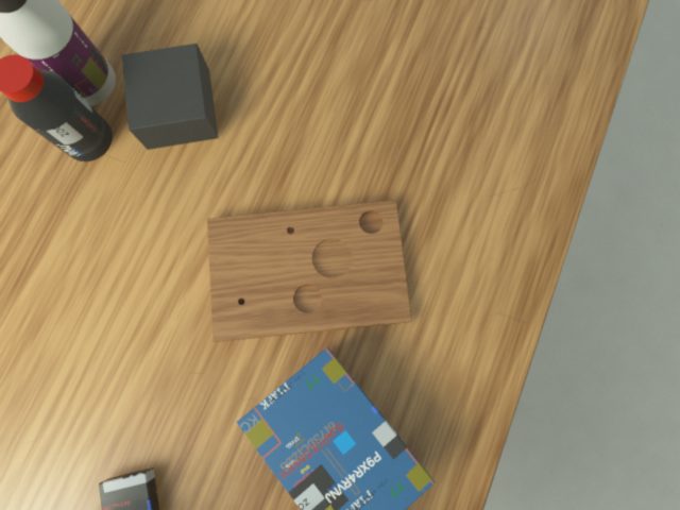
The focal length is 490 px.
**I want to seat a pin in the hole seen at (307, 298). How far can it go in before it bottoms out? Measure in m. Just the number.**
0.005

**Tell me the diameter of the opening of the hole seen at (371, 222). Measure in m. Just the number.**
0.021

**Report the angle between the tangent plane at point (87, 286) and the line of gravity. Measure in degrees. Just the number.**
90

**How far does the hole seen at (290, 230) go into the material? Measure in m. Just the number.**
0.006

